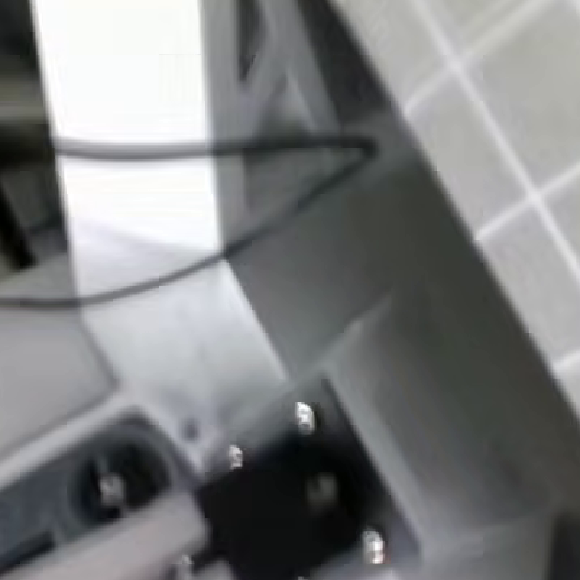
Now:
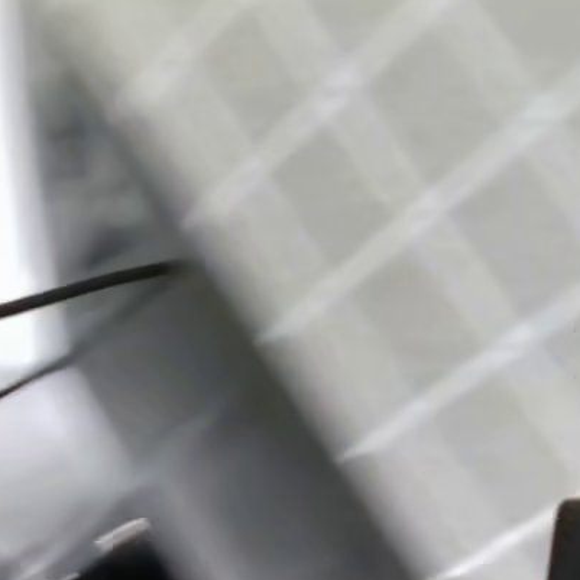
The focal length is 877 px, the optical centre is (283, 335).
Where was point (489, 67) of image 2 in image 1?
out of view
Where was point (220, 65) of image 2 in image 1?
out of view
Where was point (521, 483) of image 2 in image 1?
out of view
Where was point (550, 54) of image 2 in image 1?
out of view
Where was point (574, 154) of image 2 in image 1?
out of view
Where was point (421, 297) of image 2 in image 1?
out of view
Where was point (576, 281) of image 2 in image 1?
out of view
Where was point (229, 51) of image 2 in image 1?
out of view
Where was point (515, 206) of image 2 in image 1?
out of view
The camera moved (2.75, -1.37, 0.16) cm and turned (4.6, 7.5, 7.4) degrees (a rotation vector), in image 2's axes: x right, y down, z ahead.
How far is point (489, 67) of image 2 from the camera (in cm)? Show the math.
Match in image 1: out of view, so can't triangulate
Estimated depth ≈ 25.0 cm
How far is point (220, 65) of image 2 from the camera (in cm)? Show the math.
Match in image 1: out of view, so can't triangulate
Estimated depth ≈ 29.3 cm
